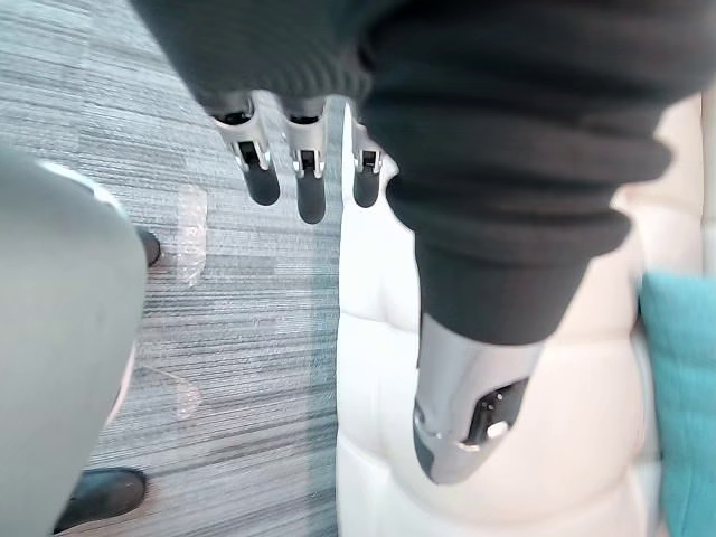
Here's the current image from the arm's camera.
true distance the point at 431,292 to the blue cushion at 685,392:
54.5 cm
estimated depth of the point at 156,412:
52.5 cm
the point at 473,451 depth (from camera):
8.3 cm
depth of the point at 431,292:
6.6 cm
the point at 77,116 vs the point at 620,432 closest:
the point at 620,432
nearest pick (the blue cushion at 685,392, the point at 6,392):
the point at 6,392
range to the point at 116,483:
49.0 cm
distance the point at 473,451 to the point at 156,412:
58.9 cm
